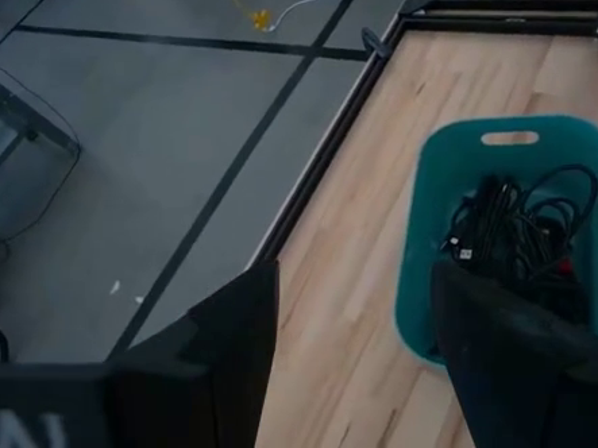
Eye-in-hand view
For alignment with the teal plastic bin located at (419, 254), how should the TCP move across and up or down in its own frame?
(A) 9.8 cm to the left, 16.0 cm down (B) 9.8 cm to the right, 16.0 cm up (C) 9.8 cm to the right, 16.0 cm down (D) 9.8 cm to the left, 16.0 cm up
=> C
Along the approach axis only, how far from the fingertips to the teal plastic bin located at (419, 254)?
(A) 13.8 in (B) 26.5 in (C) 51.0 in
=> A
